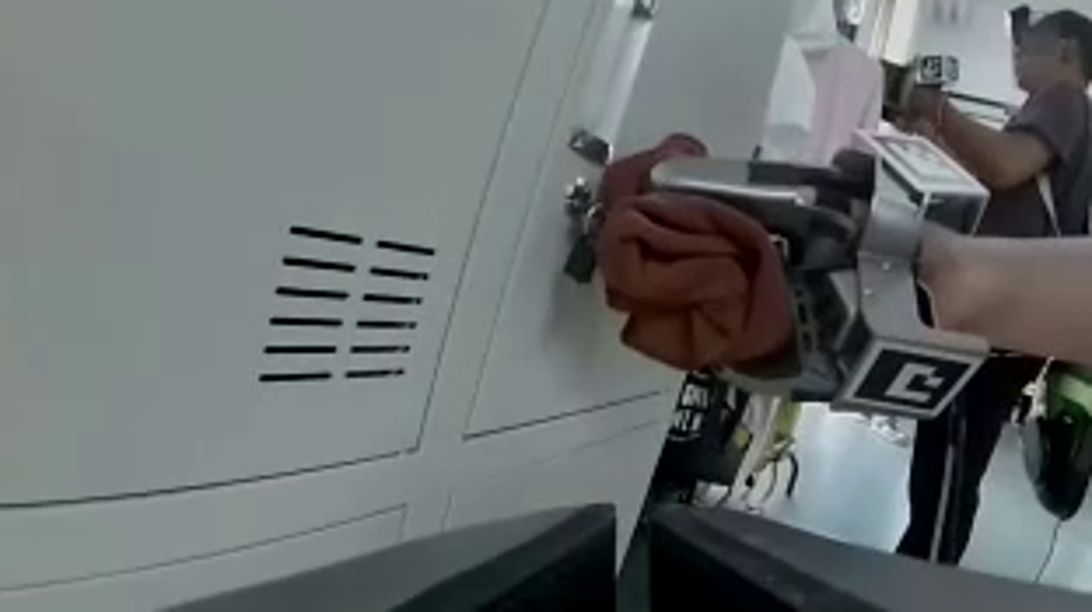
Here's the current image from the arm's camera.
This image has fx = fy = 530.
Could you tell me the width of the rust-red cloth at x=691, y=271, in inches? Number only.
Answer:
3.5
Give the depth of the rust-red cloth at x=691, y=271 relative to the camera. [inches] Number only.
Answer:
9.9
